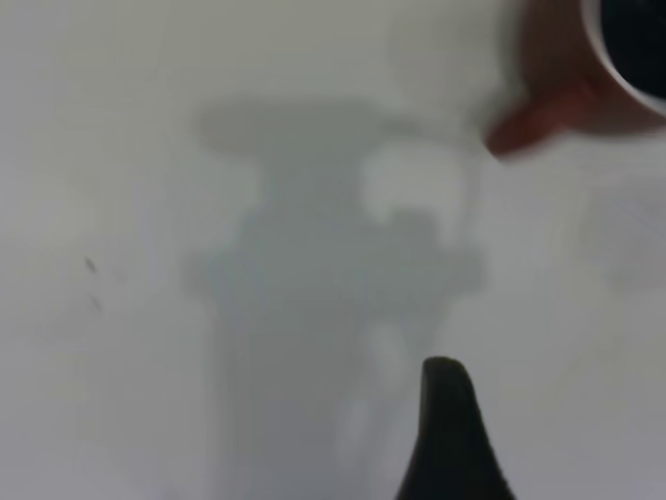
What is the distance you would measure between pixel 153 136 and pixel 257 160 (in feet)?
0.18

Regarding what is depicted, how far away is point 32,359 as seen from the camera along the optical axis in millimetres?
367

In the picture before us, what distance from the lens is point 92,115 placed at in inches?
13.38

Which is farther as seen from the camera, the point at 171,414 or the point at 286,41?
the point at 171,414

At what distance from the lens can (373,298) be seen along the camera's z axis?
35.5 cm

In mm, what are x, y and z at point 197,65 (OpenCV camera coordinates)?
(-74, -100, 334)

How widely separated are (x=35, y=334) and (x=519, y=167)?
284mm

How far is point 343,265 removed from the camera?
35.2 centimetres

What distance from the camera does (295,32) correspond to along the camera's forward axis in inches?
12.98

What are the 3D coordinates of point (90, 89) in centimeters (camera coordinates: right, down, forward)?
(-13.1, -8.8, 33.7)

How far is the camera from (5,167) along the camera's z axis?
0.35m

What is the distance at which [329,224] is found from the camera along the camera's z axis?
348 mm

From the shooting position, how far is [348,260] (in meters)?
0.35

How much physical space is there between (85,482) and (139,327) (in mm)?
103

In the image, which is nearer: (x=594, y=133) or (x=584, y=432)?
(x=594, y=133)

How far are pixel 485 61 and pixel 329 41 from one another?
0.266 feet

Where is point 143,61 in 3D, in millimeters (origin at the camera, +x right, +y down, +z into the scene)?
(-102, -102, 334)

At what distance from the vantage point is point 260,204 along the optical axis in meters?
0.35

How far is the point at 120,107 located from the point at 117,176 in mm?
36

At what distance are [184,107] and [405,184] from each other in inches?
4.87
